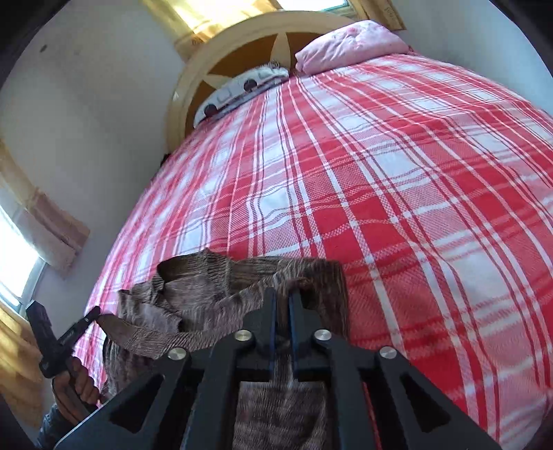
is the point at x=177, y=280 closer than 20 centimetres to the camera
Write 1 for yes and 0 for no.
0
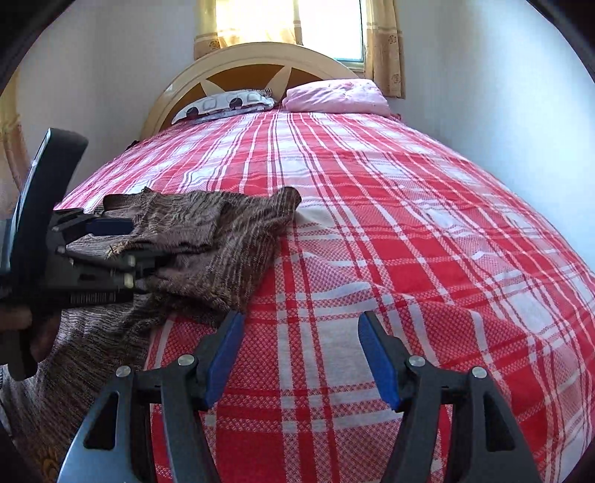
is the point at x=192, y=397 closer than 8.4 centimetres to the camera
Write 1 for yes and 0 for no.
1
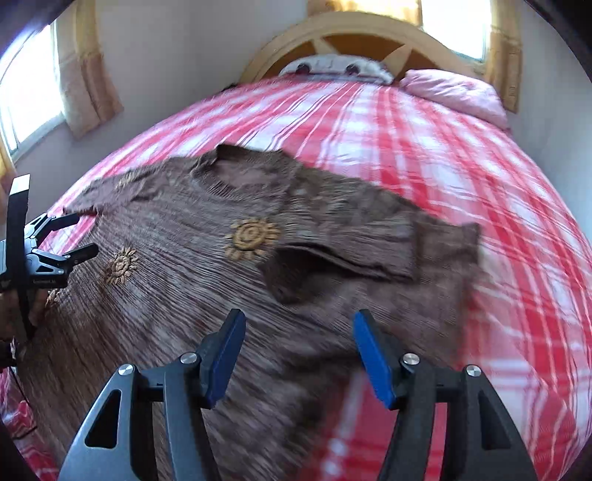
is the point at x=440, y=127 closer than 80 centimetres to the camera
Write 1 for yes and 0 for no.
1
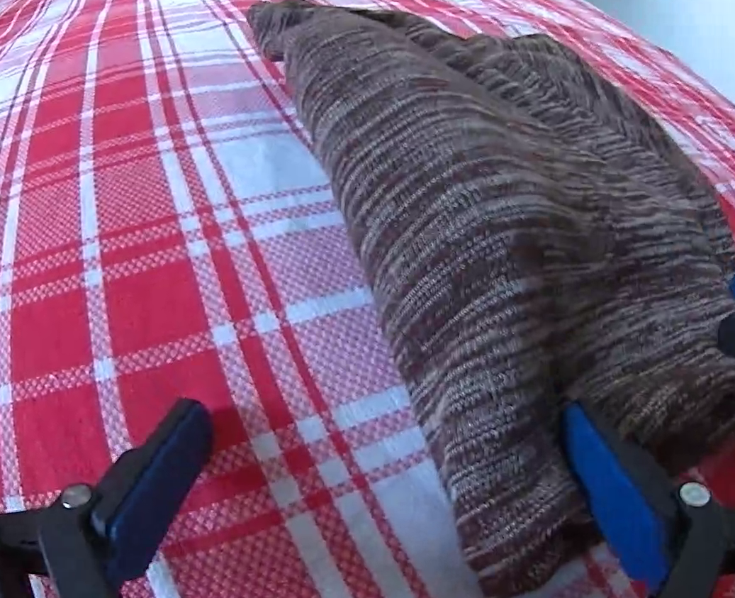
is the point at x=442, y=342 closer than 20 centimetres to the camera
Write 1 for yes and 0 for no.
1
